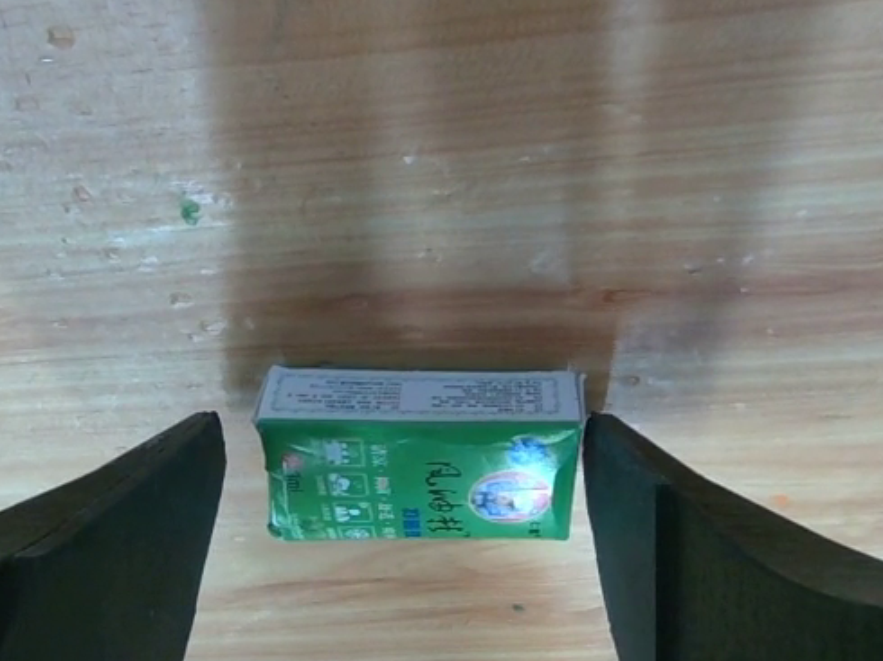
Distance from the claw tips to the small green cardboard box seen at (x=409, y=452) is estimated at 1.6 centimetres.
